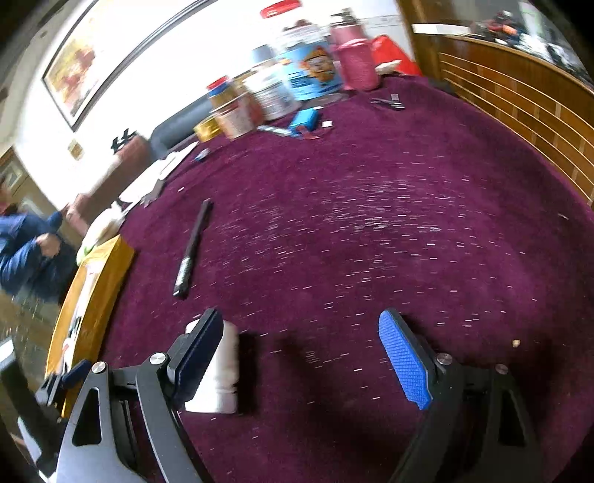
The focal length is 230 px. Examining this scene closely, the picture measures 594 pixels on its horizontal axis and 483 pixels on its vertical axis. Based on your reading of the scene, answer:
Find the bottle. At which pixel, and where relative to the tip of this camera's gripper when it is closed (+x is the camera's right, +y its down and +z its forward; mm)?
(222, 371), offset (-46, 34, -12)

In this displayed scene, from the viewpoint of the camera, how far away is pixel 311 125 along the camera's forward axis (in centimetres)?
30.0

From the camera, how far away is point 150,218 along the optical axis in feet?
1.20

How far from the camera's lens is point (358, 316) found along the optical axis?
129 mm

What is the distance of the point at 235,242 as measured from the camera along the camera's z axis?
0.21 metres

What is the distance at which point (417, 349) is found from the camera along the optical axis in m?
0.07

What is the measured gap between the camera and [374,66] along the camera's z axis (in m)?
0.31

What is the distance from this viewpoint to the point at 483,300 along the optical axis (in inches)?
3.94

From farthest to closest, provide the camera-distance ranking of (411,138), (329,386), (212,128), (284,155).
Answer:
1. (212,128)
2. (284,155)
3. (411,138)
4. (329,386)

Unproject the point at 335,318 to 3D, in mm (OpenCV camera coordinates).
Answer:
(22, 40, 134)

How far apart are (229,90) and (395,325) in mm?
451

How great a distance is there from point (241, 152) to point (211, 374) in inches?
13.58

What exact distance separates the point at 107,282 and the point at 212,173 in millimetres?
246

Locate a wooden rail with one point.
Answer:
(520, 108)

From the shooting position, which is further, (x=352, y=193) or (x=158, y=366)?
(x=352, y=193)

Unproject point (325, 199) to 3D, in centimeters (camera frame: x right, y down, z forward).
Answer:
(2.5, -4.7, 20.1)

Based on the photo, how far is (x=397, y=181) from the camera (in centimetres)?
18.2

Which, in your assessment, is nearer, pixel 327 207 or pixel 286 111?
pixel 327 207

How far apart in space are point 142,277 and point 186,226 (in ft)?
0.31
